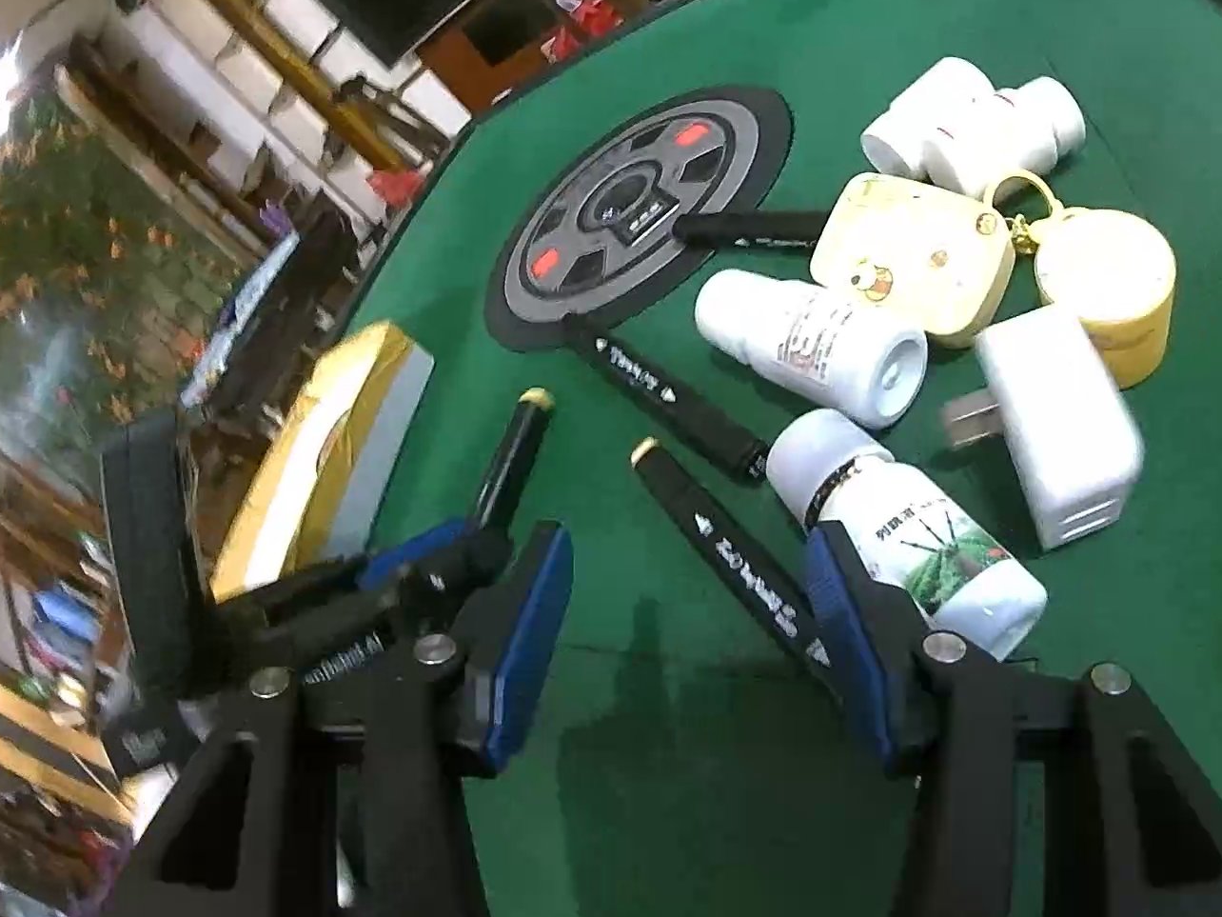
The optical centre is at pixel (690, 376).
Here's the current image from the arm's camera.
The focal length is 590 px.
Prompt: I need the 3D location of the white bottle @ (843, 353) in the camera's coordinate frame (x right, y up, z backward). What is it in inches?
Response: (1.6, 0.3, -6.1)

